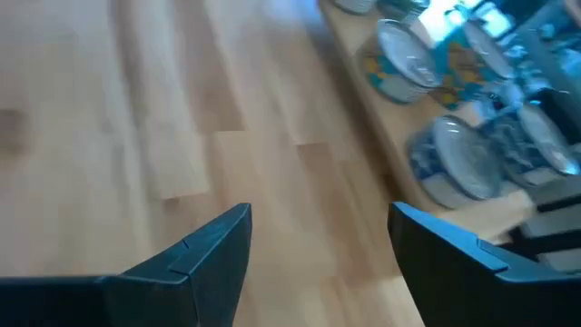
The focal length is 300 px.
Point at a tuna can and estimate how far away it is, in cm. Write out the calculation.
Location: (455, 164)
Endpoints: (433, 120), (472, 202)
Apparent size = sqrt((472 - 433)**2 + (202 - 120)**2) = 91 px
Real size ~ 7.8 cm
Depth = focal length * real size / apparent size = 300 * 7.8 / 91 = 25.7 cm
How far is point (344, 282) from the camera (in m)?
0.241
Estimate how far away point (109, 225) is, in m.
0.178
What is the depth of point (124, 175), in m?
0.194
